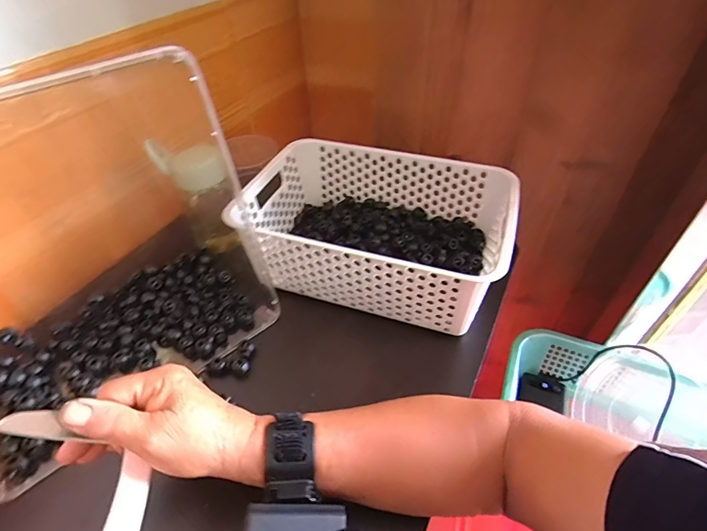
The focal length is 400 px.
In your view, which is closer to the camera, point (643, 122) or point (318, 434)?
point (318, 434)

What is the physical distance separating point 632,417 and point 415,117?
0.613 meters

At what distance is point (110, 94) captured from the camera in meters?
0.478

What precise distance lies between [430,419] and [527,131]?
1.503ft

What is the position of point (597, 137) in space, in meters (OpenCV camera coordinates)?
(0.319, -0.167, 0.517)

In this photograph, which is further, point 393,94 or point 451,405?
point 393,94

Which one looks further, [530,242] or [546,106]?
[530,242]

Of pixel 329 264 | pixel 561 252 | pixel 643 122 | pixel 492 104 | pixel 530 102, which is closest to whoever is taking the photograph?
pixel 329 264

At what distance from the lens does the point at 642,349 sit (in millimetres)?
613

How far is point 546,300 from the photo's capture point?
2.728 feet

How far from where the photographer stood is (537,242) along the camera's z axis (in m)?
0.755

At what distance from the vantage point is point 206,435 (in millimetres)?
279

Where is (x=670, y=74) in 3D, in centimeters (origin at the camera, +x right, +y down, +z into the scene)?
(31.2, -18.8, 38.7)

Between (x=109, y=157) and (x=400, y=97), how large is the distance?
1.321 ft

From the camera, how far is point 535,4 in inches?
18.14

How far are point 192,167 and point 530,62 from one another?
452 millimetres

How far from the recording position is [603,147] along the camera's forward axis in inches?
20.89

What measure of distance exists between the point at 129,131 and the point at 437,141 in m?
0.431

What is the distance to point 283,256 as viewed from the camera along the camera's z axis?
45.4cm

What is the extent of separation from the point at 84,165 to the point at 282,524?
0.463m

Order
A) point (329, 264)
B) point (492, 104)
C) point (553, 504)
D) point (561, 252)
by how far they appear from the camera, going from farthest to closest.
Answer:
point (561, 252)
point (492, 104)
point (329, 264)
point (553, 504)

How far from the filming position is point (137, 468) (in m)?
0.281

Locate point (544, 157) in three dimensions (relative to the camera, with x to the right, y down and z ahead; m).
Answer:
(0.287, -0.162, 0.595)
